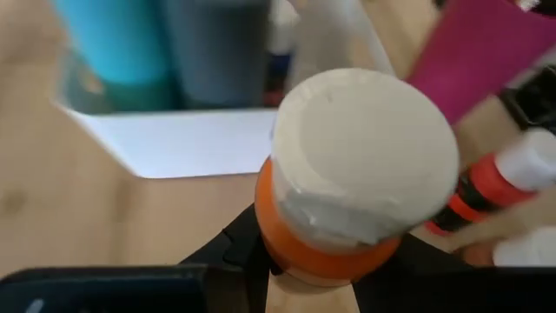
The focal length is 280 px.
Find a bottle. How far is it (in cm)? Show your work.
Position in the image: (502, 181)
Opposite edges: (478, 161), (506, 207)
Apparent size = √((506 − 478)² + (207 − 161)²) = 54 px
Real size ≈ 3.0 cm
Depth = focal length × real size ÷ apparent size = 280 × 3.0 ÷ 54 = 15.6 cm
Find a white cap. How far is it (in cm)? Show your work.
Position in the image: (526, 161)
Opposite edges: (525, 133), (525, 190)
Apparent size = 190 − 133 = 57 px
Real size ≈ 3.1 cm
Depth = focal length × real size ÷ apparent size = 280 × 3.1 ÷ 57 = 15.2 cm
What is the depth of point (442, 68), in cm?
20.0
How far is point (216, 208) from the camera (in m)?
0.20
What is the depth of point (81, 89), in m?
0.15
